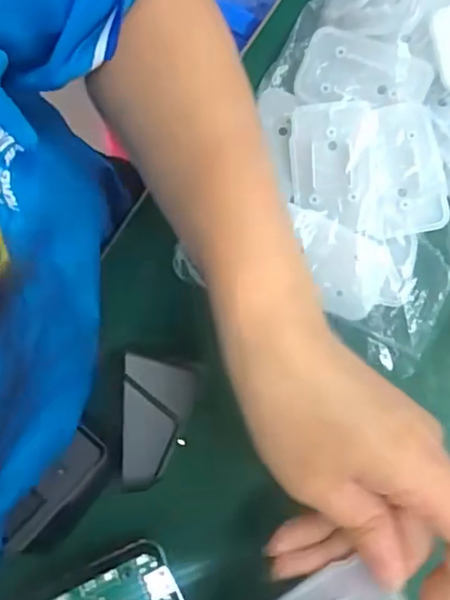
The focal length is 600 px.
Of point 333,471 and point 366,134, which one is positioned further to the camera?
point 366,134

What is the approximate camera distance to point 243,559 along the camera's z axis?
0.309 m

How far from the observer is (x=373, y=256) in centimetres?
30.6

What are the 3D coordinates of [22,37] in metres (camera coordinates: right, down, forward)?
(-0.081, -0.106, 0.241)

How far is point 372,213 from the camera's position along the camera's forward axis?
30.7 cm

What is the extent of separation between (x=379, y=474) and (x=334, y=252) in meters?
0.134

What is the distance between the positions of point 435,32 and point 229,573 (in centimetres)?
29.8

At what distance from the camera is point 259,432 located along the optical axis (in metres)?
0.222

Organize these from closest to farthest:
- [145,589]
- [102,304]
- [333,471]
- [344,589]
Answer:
1. [333,471]
2. [344,589]
3. [145,589]
4. [102,304]

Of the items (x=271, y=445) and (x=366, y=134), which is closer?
(x=271, y=445)

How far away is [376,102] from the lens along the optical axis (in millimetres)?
309

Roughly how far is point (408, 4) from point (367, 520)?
0.253 metres

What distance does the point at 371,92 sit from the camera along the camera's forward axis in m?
0.310

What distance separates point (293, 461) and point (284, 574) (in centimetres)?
6.9

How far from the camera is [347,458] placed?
0.208m

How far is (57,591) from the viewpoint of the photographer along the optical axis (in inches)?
11.44

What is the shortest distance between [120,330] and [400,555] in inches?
7.13

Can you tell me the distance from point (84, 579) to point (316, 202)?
216mm

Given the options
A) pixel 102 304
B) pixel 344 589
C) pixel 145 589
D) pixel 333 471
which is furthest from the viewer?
pixel 102 304

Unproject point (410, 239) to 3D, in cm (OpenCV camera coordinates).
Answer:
(9.9, -3.3, 31.1)

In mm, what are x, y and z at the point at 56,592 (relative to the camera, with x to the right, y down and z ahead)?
(-77, 134, 290)

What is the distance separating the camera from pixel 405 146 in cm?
30.5
